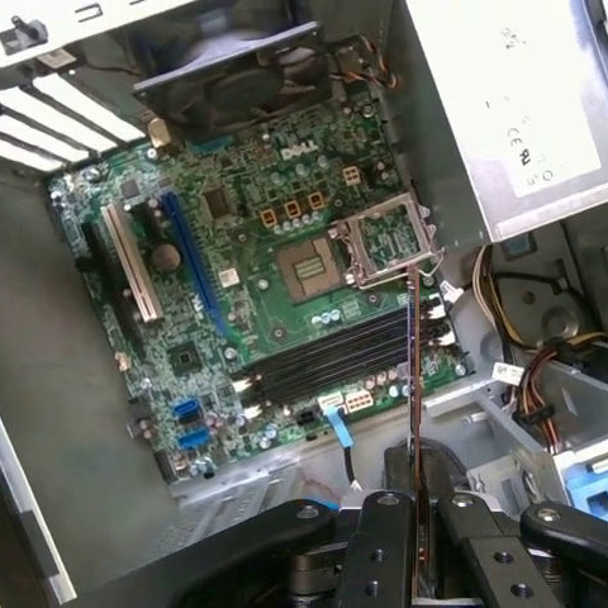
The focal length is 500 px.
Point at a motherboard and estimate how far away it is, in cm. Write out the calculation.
Pixel: (242, 259)
Opposite edges: (107, 334), (426, 224)
Size in the image = √((426 − 107)² + (334 − 224)²) = 337 px
Real size ≈ 24.9 cm
Distance from the camera = focal length × real size / size in the image = 500 × 24.9 / 337 = 36.9 cm
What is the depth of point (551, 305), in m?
0.392
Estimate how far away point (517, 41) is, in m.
0.228
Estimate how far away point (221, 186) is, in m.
0.366
